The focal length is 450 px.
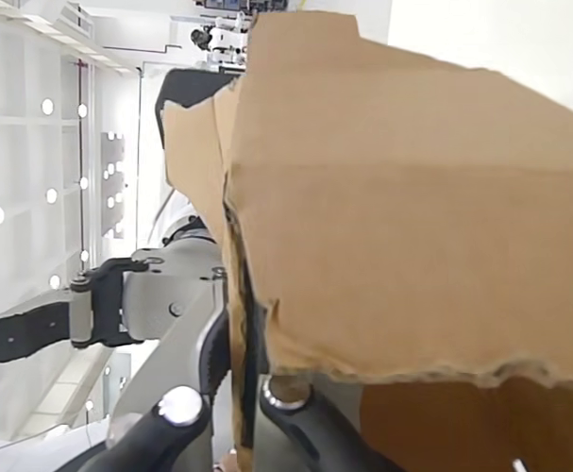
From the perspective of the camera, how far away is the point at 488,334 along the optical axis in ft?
0.258

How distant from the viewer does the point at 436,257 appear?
0.286 ft

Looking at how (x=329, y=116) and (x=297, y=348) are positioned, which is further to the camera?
(x=329, y=116)

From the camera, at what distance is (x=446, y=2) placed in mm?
457

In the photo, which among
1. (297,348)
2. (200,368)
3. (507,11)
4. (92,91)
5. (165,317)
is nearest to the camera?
(297,348)

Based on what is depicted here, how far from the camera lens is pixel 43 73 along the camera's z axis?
6.847 metres

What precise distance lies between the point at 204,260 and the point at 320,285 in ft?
0.575

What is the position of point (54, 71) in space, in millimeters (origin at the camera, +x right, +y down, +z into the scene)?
(-3734, -2633, 7065)

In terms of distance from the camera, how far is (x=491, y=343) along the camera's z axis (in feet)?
0.255

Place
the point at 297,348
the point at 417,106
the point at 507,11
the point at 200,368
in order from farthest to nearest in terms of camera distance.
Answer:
the point at 507,11
the point at 417,106
the point at 200,368
the point at 297,348

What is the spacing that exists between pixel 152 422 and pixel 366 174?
0.067 metres

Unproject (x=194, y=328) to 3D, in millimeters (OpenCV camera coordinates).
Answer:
(-23, 22, 105)

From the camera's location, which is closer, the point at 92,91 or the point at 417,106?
the point at 417,106

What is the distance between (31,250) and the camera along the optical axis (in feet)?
21.197

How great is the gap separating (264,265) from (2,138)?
718.5cm

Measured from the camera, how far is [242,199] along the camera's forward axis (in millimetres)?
87

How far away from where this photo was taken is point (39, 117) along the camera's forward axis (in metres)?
6.735

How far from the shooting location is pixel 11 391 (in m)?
5.471

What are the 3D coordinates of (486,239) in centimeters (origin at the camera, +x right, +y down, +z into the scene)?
(4.0, 0.1, 9.3)

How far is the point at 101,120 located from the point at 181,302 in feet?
27.077

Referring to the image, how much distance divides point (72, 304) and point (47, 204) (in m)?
7.686

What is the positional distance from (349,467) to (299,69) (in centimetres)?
10.1

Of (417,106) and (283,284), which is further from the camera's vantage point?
(417,106)
